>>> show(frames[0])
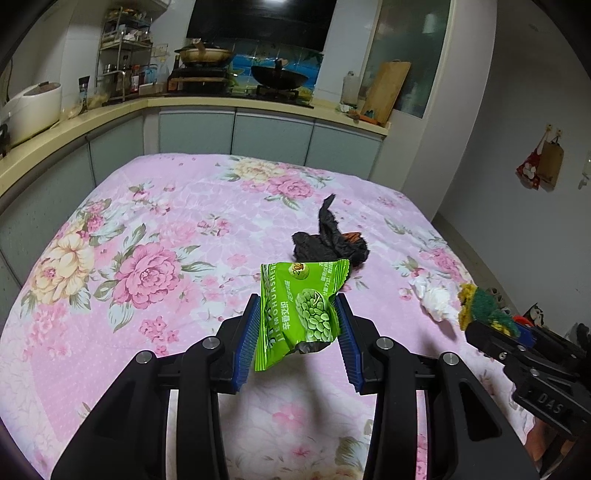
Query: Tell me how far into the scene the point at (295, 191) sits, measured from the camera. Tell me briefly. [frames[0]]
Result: The camera is 37.4 centimeters from the point at (295, 191).
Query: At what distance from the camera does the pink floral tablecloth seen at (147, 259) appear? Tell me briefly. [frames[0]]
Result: Estimated at 20.2 centimeters.
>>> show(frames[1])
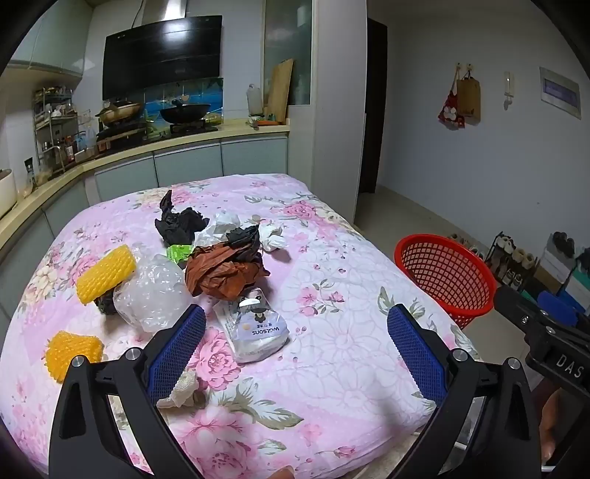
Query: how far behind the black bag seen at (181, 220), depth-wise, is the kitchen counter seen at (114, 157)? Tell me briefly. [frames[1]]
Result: 51.0 centimeters more distance.
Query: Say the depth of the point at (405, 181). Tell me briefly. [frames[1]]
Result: 210.0 centimeters from the camera.
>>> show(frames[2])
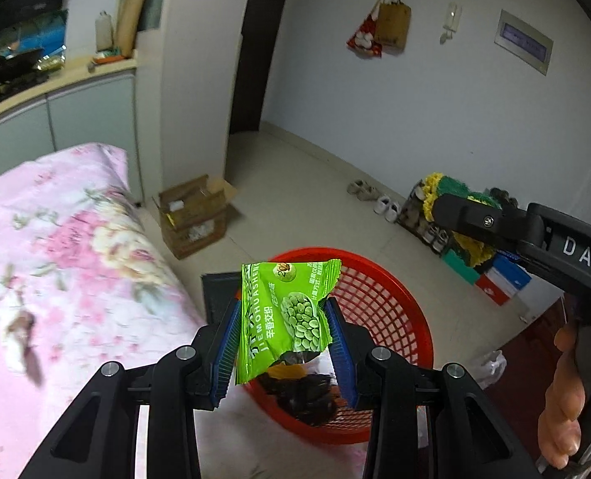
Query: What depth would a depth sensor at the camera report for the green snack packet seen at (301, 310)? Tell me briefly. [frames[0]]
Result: That's 10.0 centimeters.
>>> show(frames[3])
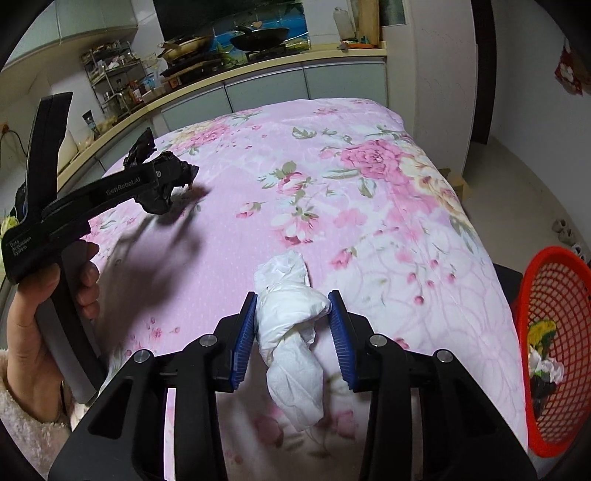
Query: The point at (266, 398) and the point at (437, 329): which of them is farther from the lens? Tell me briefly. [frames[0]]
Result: The farther one is the point at (437, 329).
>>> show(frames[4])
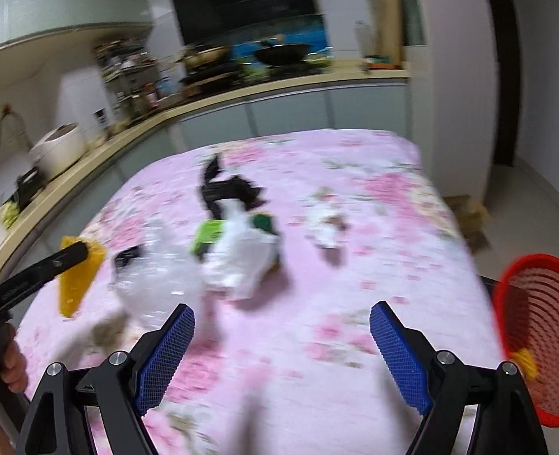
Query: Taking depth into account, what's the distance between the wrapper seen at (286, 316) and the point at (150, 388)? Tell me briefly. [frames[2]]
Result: Somewhere around 5.9 centimeters.
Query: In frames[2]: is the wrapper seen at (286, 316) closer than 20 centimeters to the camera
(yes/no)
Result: Yes.
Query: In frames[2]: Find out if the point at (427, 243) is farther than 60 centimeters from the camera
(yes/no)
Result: Yes.
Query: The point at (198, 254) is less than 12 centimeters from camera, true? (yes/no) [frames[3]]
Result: No.
